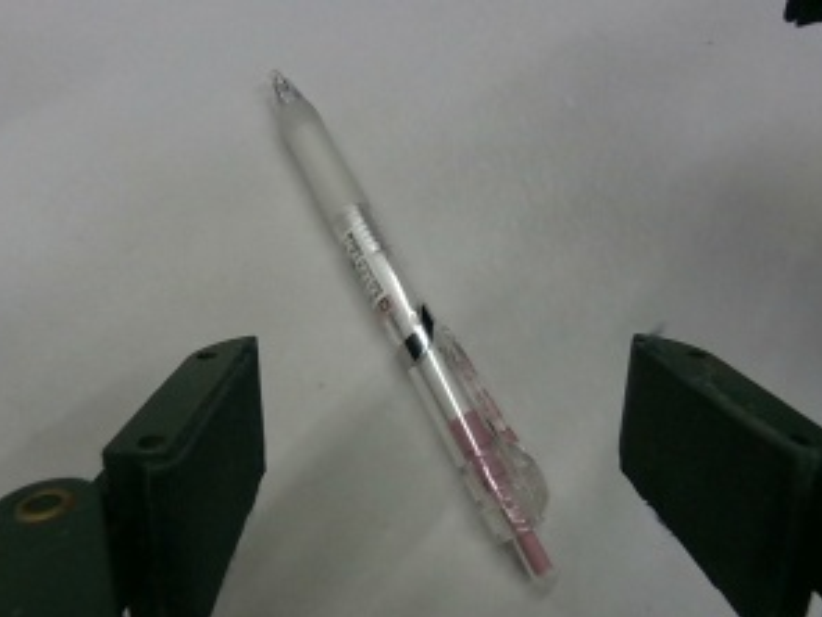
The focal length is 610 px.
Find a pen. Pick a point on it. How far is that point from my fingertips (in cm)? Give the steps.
Where the fingertips would meet: at (448, 373), depth ≈ 11.4 cm
Pen: at (406, 318), depth ≈ 14.4 cm
Forward = object depth − fingertip depth = 14.4 − 11.4 = 3.0 cm
Right of the fingertips ≈ -0.7 cm
Down from the fingertips ≈ -1.1 cm
Straight-line distance = √(forward² + right² + down²) = √(3.0² + (-0.7)² + (-1.1)²) = 3.3 cm
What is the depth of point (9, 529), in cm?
6.1
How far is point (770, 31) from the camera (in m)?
0.247
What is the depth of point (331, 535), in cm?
12.7
